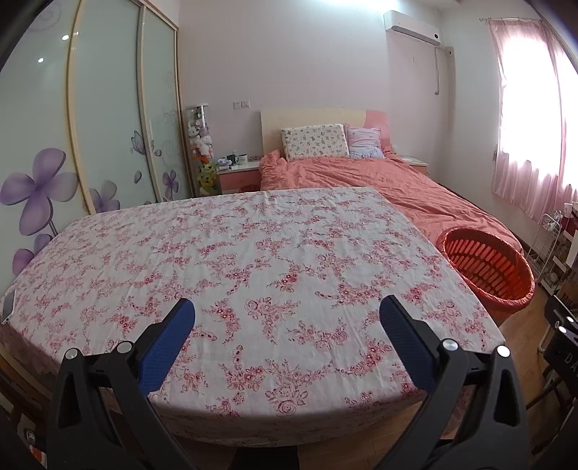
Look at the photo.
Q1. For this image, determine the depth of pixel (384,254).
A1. 365 mm.

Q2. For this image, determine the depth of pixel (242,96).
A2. 2035 mm.

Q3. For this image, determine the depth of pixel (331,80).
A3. 2027 mm.

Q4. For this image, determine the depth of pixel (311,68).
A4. 1941 mm.

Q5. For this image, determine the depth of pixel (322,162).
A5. 1966 mm.

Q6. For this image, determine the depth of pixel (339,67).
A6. 1947 mm.

